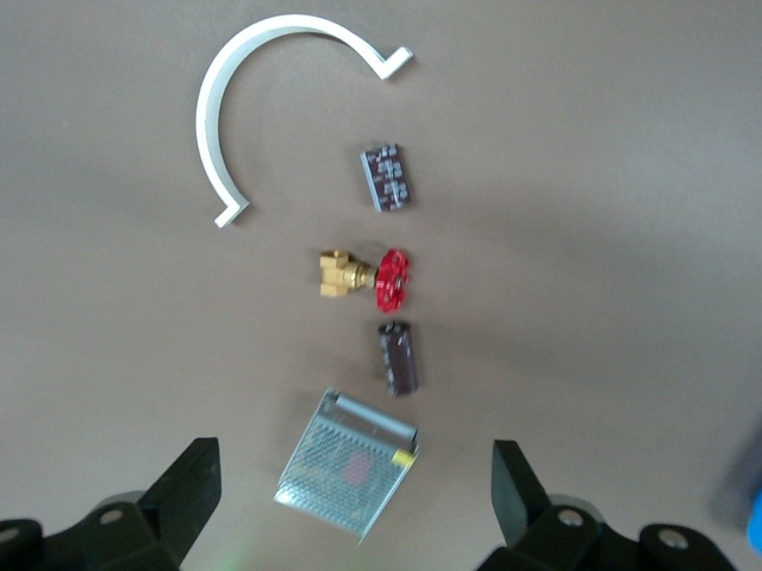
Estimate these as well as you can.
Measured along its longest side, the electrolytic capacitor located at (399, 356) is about 6.8 centimetres.
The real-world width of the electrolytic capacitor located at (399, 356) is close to 2.6 centimetres.
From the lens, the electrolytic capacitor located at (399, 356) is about 40.0 centimetres away.
